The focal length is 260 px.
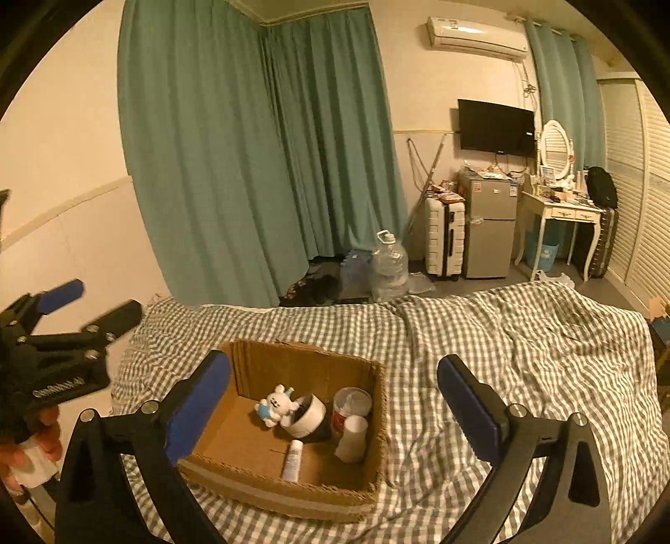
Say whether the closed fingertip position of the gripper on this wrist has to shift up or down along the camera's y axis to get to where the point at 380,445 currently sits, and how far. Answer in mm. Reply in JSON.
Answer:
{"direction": "down", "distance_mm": 144}

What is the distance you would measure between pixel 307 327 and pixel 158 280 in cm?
64.2

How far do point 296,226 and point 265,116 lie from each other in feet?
3.283

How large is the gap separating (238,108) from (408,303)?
1.557 meters

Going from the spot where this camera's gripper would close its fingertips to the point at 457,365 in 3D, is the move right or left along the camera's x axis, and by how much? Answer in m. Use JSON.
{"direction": "right", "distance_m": 0.051}

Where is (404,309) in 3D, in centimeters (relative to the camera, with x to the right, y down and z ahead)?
(17.5, 7.2, 63.9)

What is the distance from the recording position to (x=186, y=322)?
70.4 cm

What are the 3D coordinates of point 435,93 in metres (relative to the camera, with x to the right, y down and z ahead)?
(0.812, -1.522, 1.561)

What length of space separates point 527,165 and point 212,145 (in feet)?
7.876

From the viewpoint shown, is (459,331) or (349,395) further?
(459,331)

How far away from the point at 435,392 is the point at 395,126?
2.038 meters

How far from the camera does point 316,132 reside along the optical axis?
6.425 ft

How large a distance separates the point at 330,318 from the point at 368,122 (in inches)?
70.34

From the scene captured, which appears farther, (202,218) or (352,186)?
(352,186)

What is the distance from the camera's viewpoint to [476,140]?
1.628 m

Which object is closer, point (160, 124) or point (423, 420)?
point (423, 420)

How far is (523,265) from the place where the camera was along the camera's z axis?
74.83 inches

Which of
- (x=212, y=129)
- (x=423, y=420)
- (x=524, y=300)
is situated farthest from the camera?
(x=212, y=129)

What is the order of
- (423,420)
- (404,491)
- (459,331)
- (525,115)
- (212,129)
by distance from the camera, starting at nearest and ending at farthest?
(404,491) → (423,420) → (459,331) → (212,129) → (525,115)

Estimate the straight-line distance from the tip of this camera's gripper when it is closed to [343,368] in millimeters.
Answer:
291

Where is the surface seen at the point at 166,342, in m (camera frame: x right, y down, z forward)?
(-0.478, 0.173, 0.601)

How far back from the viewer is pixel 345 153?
6.306ft

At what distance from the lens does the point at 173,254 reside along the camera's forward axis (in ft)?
3.158

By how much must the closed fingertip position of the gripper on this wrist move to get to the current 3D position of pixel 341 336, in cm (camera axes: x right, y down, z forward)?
(1.3, 9.3, 46.7)

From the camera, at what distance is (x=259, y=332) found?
66.2 centimetres

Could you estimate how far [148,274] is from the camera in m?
0.763

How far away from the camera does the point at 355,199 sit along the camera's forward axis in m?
2.068
